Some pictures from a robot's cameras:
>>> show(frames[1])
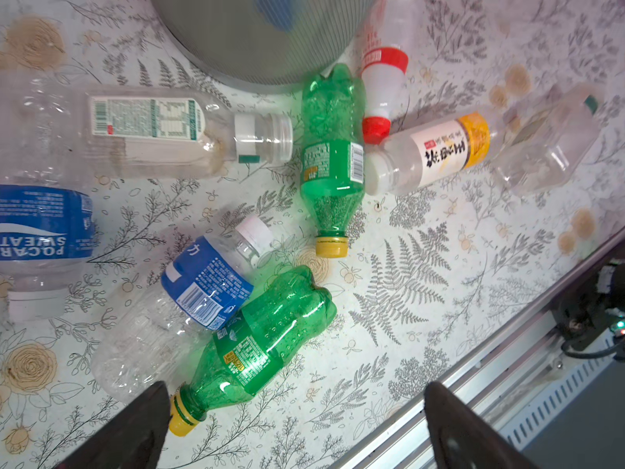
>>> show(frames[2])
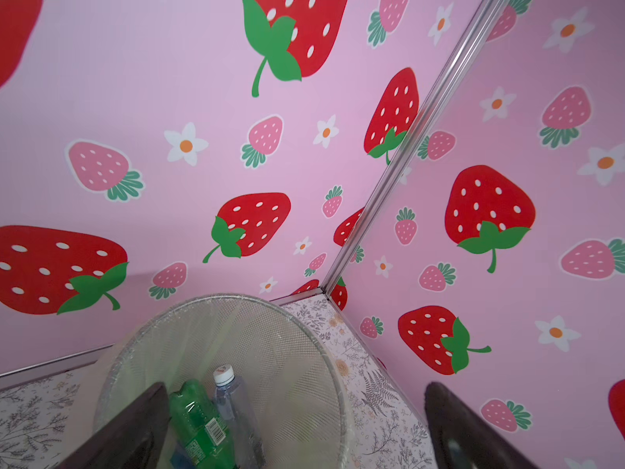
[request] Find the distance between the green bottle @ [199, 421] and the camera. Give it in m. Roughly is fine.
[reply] 0.38 m.
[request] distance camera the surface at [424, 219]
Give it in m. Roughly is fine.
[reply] 0.71 m.
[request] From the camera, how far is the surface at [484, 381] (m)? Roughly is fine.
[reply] 0.63 m.
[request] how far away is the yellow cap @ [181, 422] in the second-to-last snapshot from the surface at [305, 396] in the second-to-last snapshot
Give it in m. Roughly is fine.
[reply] 0.12 m.
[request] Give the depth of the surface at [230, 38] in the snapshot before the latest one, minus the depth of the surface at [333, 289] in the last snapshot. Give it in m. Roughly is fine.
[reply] -0.76 m.
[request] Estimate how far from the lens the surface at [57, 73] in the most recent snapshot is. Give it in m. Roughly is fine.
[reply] 0.28 m.
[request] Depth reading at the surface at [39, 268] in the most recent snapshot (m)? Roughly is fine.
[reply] 0.37 m.
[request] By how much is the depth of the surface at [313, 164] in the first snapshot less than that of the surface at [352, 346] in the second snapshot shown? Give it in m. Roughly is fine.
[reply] 0.55 m.
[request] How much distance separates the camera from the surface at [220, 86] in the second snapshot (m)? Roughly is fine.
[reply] 0.38 m.
